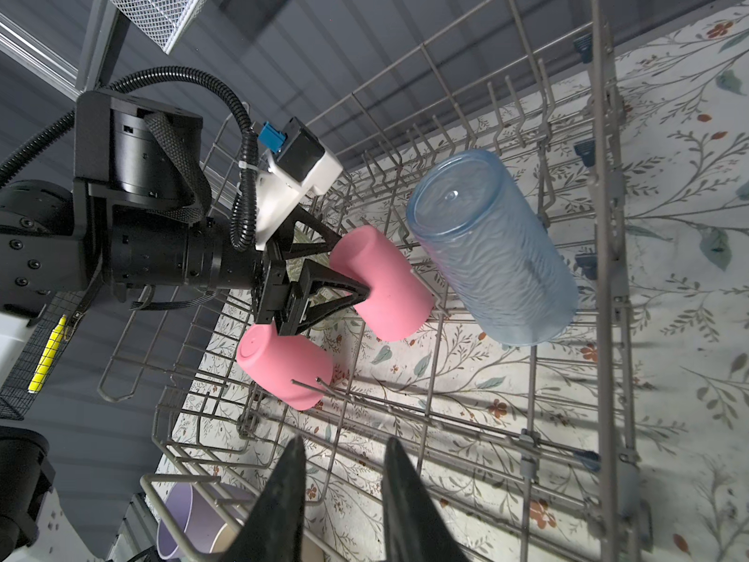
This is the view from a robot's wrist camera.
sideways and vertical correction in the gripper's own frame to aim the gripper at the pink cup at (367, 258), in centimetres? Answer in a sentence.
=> Aligning the claw with the pink cup at (367, 258) in the gripper's frame takes 2.6 cm right and 3.4 cm down.
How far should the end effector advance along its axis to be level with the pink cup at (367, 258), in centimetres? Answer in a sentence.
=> For the fingertips to be even with the pink cup at (367, 258), the arm must advance 20.9 cm.
